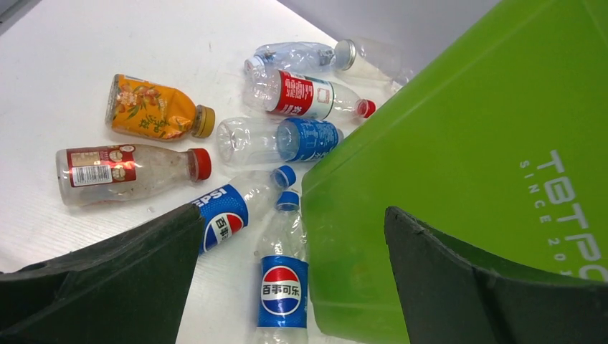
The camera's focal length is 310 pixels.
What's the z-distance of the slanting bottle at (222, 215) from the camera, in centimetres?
About 34.0 centimetres from the camera.
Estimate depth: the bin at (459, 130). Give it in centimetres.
22.5 centimetres or so.
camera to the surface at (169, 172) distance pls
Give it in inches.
Estimated at 13.6 inches.
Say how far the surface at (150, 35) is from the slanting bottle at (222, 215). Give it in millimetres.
Roughly 290 millimetres.
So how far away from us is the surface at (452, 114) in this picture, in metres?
I'd say 0.231 metres.
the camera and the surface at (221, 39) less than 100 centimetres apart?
Yep
